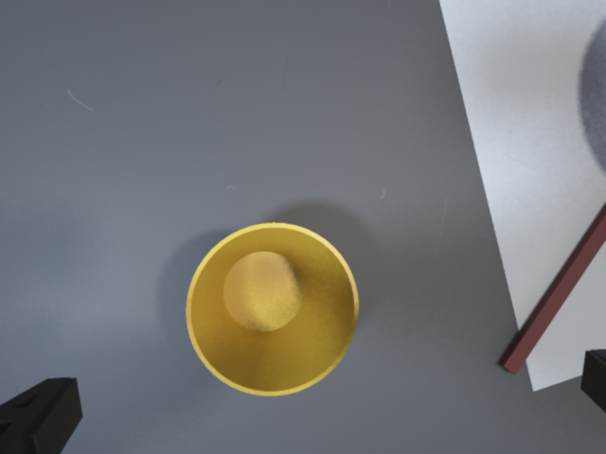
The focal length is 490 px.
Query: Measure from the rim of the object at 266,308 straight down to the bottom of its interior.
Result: 5.2 cm.
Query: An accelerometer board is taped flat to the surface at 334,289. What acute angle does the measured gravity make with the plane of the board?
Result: 13°.
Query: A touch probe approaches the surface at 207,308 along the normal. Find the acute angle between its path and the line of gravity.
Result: 77°.
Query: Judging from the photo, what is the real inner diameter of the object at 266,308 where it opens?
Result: 6.2 cm.
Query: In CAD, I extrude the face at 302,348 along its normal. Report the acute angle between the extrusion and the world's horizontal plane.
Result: 13°.
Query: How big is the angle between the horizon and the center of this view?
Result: 81°.
